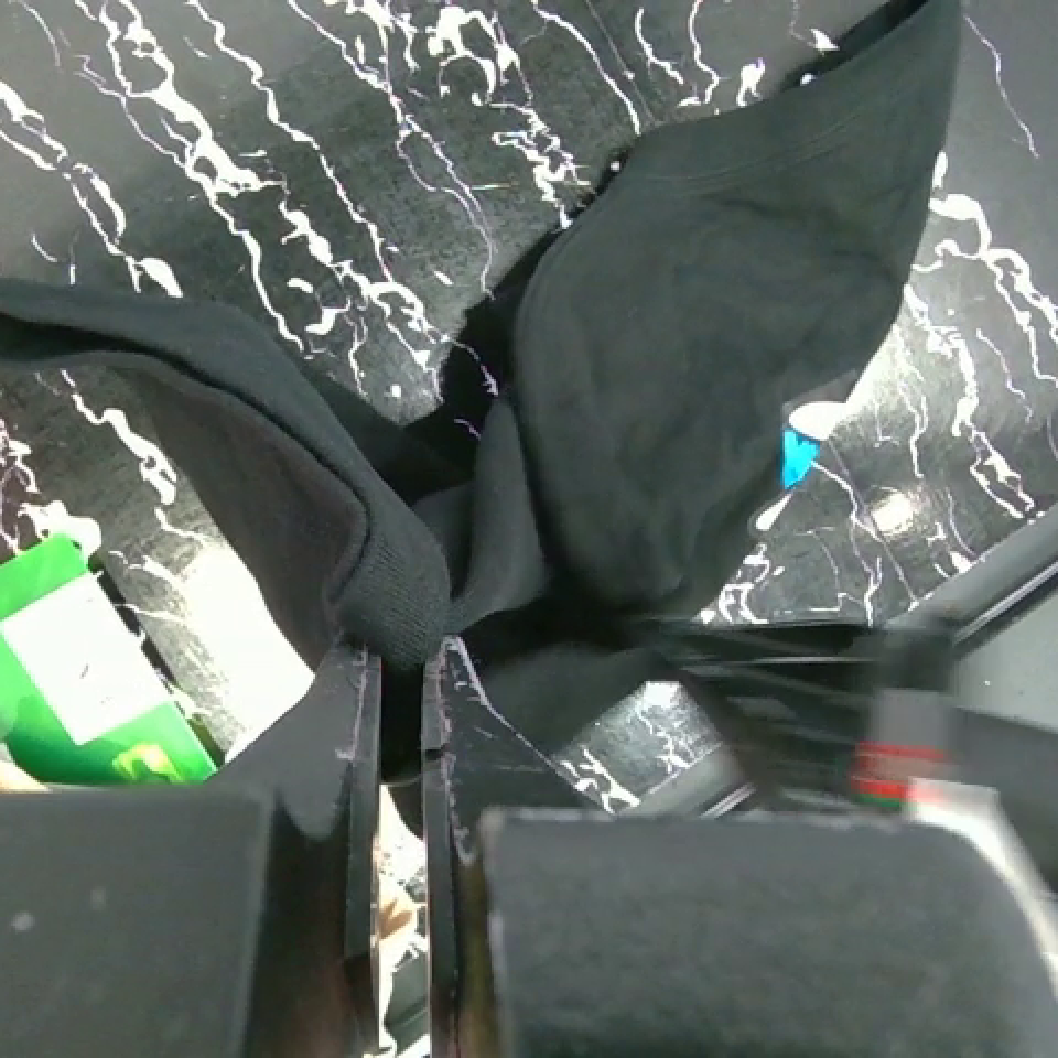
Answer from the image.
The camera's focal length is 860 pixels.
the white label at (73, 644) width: 52 mm
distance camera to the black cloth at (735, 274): 429 mm
